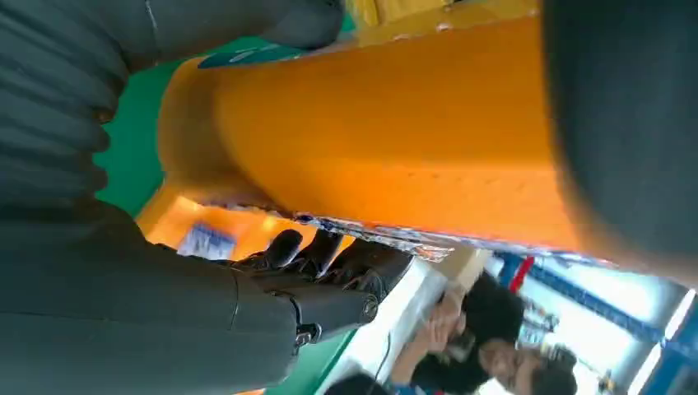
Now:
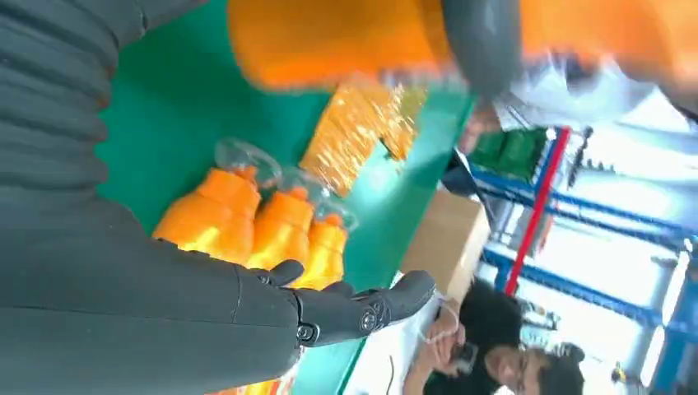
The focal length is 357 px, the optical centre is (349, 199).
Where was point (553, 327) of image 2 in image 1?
[550, 329]
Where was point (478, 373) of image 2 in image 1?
[472, 362]
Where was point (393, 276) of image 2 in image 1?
hidden
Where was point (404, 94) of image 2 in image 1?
hidden
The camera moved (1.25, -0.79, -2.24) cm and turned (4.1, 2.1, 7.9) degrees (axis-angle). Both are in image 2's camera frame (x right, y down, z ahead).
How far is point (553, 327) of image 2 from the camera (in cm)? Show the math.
Match in image 1: (550, 329)
Lens distortion: small
Corrected for the turn = (550, 329) rotated by (-4.1, -2.1, -7.9) degrees = (556, 327)
Shift in x = 556 - 553 = 3 px, too small to triangulate
Depth by eye ≈ 411.0 cm
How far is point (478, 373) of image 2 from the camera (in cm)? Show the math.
Match in image 1: (472, 362)
Lens distortion: small
Corrected for the turn = (472, 362) rotated by (-4.1, -2.1, -7.9) degrees = (485, 373)
Shift in x = 485 - 478 = 7 px, too small to triangulate
Depth by eye ≈ 133.4 cm
